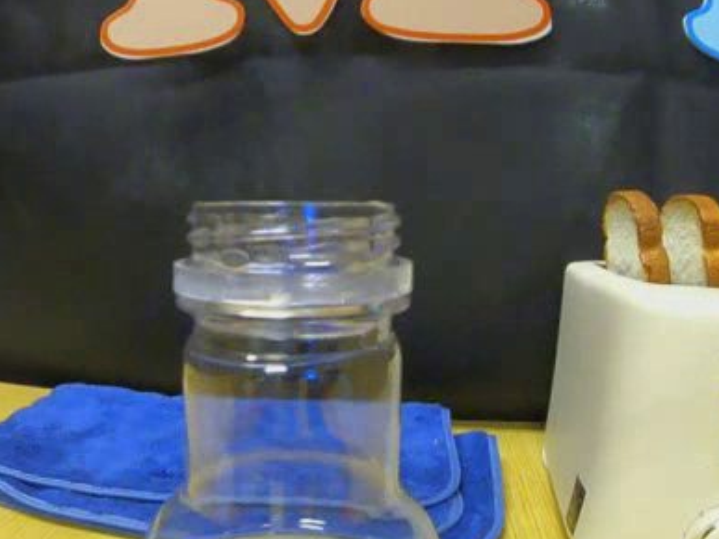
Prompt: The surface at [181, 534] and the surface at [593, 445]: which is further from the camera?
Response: The surface at [593, 445].

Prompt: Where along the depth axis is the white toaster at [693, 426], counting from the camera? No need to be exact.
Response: 220 millimetres.

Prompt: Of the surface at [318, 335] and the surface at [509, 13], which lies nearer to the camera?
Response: The surface at [318, 335].

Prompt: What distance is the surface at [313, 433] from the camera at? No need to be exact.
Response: 87 millimetres.

